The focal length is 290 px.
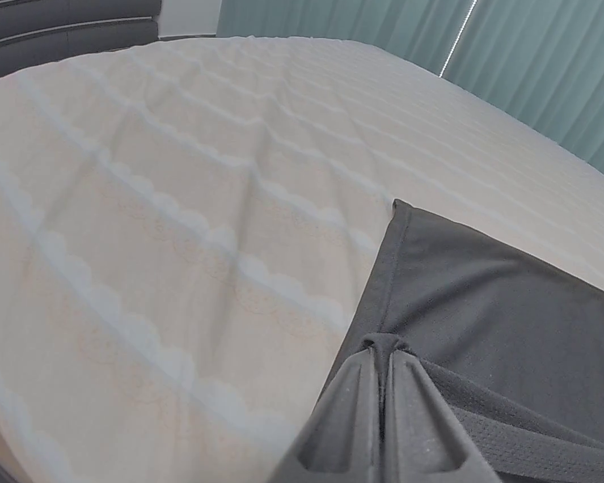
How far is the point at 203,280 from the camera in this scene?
17.5 centimetres

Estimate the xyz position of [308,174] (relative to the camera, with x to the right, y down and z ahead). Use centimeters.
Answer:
(0.5, -6.3, 27.7)

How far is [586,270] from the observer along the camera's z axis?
0.905 feet

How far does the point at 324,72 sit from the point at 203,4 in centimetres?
187.6

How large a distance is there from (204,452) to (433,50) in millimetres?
1738

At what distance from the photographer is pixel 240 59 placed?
478 millimetres

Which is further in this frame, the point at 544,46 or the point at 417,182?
the point at 544,46

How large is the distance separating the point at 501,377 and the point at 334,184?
8.35 inches

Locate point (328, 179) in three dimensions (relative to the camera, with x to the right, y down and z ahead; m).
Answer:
(0.024, -0.058, 0.278)

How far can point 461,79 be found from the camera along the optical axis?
1255mm

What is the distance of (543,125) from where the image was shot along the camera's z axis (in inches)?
44.16

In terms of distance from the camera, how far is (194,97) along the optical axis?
0.34 meters

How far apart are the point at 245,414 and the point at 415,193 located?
26.3cm

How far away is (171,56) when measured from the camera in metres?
0.40

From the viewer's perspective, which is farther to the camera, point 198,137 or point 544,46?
point 544,46

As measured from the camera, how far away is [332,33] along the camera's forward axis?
151.3 centimetres

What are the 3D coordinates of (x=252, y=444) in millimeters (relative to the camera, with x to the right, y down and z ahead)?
(-27, 92, 125)

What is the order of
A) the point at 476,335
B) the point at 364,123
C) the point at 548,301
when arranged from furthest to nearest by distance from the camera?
the point at 364,123, the point at 548,301, the point at 476,335

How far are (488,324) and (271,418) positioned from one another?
15.8cm

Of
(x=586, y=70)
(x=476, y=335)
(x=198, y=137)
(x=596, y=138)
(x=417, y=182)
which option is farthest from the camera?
(x=596, y=138)

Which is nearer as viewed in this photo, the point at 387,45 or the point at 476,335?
the point at 476,335

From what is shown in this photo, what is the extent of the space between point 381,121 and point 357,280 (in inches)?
13.10

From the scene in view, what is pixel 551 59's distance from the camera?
0.93 metres
